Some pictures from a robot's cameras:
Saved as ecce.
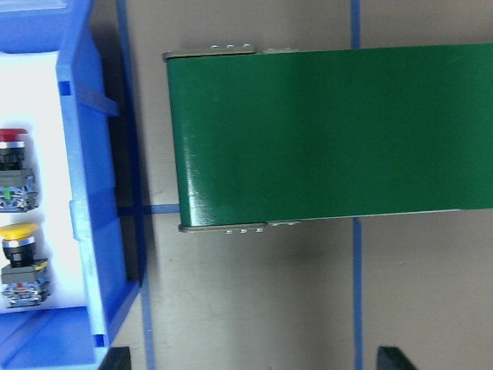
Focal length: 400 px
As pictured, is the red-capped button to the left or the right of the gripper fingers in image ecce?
Left.
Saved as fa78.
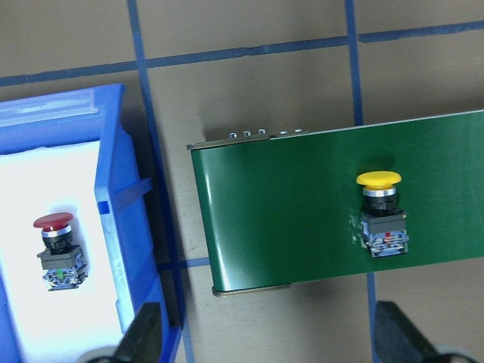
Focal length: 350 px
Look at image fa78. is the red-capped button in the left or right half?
Left.
